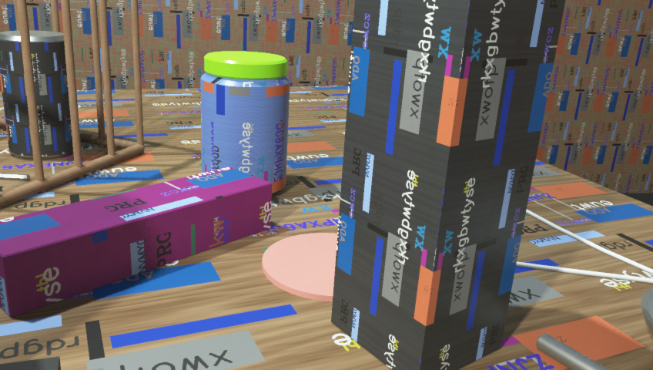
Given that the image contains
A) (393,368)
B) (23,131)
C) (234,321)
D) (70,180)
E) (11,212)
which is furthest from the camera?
(23,131)

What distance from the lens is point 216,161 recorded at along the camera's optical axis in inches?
20.25

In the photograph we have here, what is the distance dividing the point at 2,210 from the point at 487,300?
38.3 cm

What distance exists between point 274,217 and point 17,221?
197 mm

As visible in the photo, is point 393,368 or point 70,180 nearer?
point 393,368

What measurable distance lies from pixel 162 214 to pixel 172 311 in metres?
0.070

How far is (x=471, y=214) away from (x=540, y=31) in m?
0.088

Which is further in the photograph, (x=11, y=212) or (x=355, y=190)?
(x=11, y=212)

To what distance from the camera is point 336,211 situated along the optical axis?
51.5cm

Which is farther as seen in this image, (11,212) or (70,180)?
(70,180)

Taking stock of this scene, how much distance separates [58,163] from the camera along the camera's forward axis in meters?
0.593

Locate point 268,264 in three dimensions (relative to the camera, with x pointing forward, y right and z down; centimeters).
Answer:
(40.4, -4.0, 5.5)

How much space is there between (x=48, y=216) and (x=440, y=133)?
25.8 cm

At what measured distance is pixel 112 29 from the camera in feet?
8.590

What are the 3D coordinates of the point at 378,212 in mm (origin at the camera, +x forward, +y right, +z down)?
(298, 26, 14)

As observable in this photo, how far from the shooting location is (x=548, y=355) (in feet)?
1.075

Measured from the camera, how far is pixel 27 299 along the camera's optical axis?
1.102ft

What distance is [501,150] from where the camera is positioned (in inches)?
10.88

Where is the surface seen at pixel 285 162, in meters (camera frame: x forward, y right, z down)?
(0.542, -0.038, -0.021)

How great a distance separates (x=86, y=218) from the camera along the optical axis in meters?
0.373

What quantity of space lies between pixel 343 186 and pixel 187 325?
0.394 ft

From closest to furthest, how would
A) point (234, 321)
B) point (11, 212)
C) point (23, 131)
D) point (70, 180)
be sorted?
point (234, 321)
point (11, 212)
point (70, 180)
point (23, 131)

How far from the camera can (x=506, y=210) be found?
0.294m
